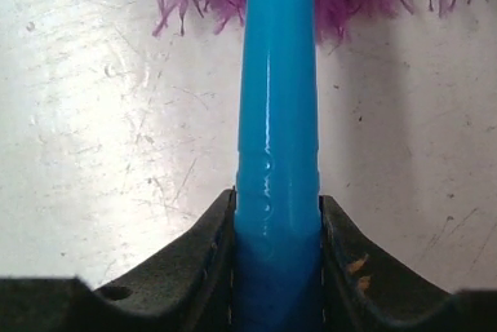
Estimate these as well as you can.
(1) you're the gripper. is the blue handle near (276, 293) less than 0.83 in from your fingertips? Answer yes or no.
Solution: no
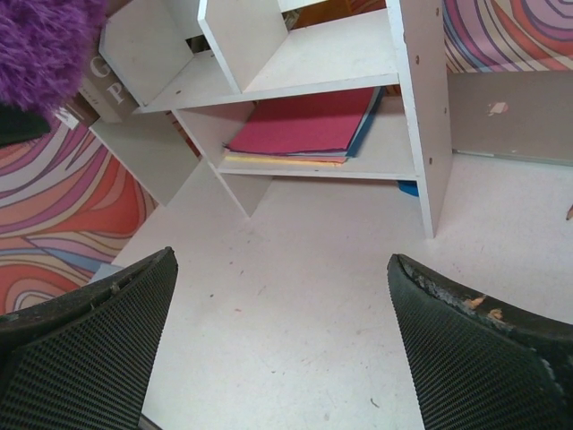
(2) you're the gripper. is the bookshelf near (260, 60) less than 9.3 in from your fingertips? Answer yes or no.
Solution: no
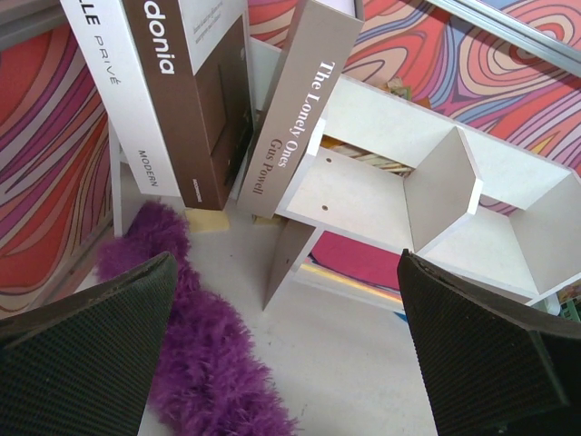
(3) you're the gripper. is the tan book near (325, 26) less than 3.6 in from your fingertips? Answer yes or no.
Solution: no
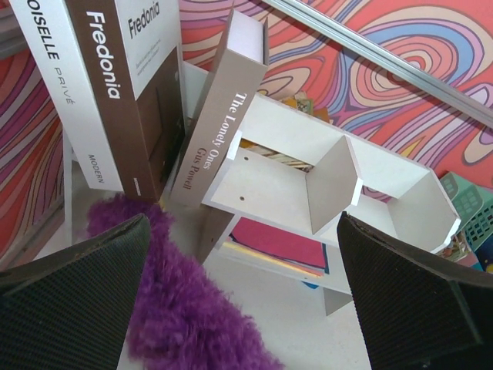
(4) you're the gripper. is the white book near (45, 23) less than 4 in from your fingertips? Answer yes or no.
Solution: no
